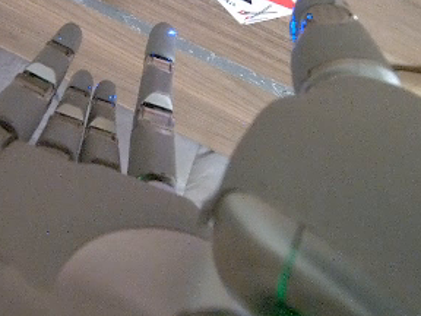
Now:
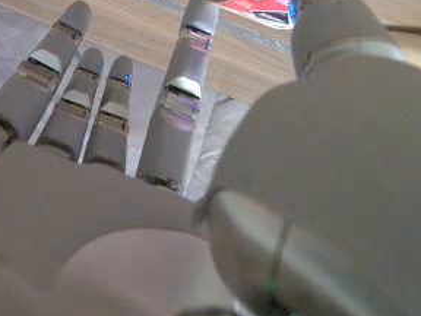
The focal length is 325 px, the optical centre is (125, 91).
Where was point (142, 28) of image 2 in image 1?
[130, 66]
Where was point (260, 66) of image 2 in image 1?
[251, 113]
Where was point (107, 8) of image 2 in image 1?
[95, 41]
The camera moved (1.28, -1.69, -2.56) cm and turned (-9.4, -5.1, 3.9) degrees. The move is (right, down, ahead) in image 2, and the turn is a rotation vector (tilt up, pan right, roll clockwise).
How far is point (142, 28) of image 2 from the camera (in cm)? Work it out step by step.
In image 1: (130, 66)
Lens distortion: small, but non-square pixels can throw off triangulation
Depth ≈ 35.4 cm
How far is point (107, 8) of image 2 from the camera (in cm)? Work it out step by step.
In image 1: (95, 41)
Lens distortion: small, but non-square pixels can throw off triangulation
Depth ≈ 33.9 cm
